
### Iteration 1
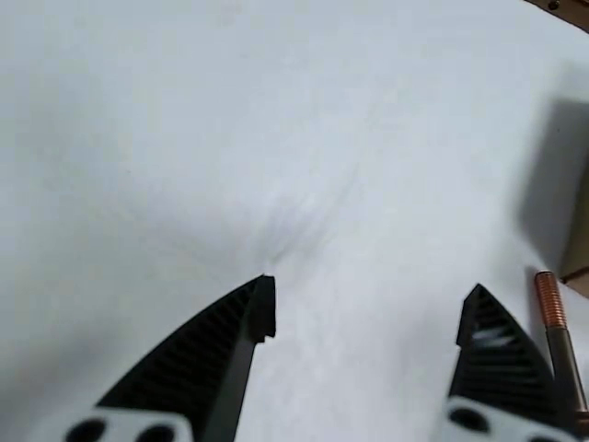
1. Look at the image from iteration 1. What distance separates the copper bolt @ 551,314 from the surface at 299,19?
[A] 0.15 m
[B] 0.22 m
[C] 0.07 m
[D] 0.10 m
B

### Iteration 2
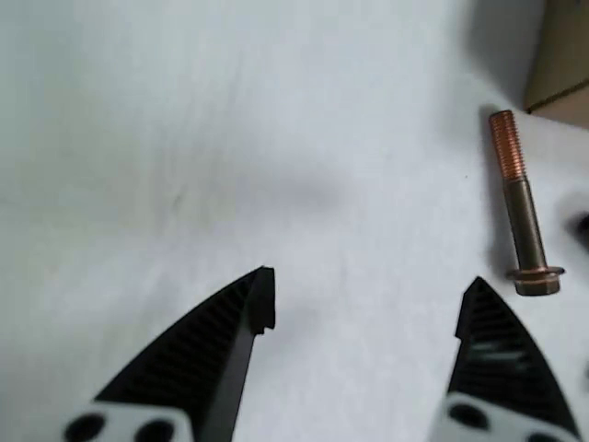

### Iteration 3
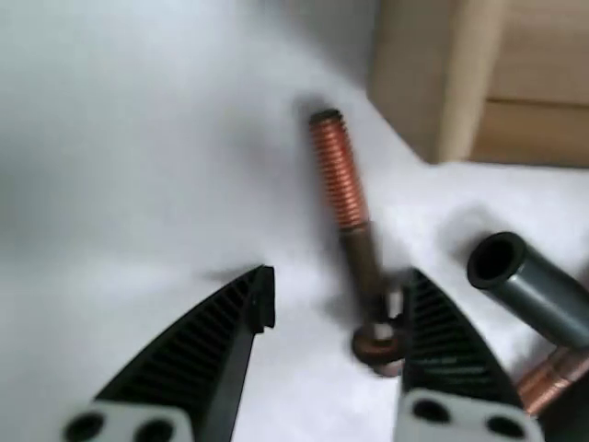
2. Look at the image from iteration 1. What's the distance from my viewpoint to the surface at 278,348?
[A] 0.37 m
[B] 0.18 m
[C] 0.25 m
B
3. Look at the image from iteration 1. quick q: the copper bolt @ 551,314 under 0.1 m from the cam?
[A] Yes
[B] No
B

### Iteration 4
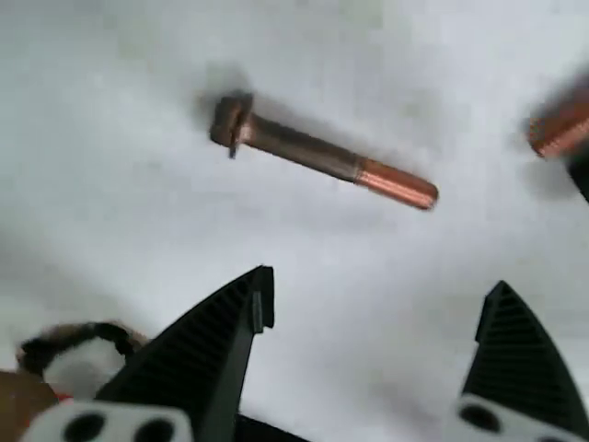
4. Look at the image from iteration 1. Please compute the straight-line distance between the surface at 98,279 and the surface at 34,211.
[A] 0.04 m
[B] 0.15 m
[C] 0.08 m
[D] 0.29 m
A
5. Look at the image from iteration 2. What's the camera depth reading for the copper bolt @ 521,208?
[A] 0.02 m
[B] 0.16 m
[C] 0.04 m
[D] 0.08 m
B

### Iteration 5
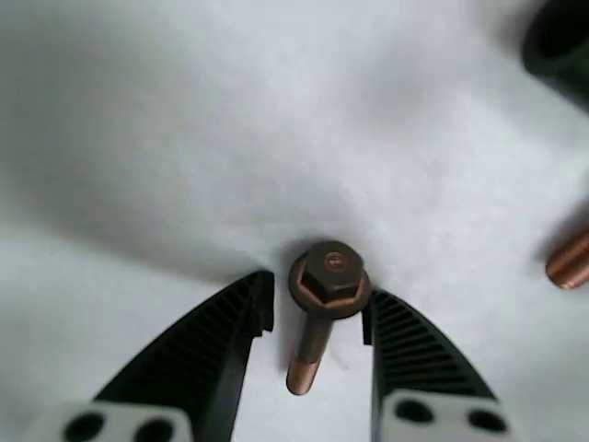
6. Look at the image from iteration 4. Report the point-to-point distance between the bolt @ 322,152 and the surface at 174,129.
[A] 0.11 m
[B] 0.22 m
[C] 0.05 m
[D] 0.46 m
C
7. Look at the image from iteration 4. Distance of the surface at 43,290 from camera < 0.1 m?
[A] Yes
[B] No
B
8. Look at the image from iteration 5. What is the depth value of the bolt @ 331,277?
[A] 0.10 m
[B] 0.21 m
A
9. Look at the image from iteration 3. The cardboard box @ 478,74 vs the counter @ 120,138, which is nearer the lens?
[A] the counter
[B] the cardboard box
B
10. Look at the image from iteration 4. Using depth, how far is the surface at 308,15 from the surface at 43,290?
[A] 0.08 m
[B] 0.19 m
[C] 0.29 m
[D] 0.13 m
B
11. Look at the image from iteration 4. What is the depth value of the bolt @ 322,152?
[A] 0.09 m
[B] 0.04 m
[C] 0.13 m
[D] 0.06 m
C
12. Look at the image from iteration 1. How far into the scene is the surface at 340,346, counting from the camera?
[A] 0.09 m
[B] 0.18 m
B
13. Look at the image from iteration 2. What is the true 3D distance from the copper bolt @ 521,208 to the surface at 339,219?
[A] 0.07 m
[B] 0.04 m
A
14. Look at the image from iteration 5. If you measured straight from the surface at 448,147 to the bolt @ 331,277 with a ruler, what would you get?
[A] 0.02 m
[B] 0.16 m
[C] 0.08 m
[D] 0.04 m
D
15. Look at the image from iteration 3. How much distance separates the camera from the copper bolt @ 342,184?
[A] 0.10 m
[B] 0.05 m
A
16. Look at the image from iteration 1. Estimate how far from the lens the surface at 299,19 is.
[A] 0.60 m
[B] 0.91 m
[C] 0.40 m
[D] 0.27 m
D
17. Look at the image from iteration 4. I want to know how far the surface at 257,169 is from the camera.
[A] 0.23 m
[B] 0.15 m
B
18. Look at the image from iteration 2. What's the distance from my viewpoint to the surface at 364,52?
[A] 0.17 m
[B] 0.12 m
A
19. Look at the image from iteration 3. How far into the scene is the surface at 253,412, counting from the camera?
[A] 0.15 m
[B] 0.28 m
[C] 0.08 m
A
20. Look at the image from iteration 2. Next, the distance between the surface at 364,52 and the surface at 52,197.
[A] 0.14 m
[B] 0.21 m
A
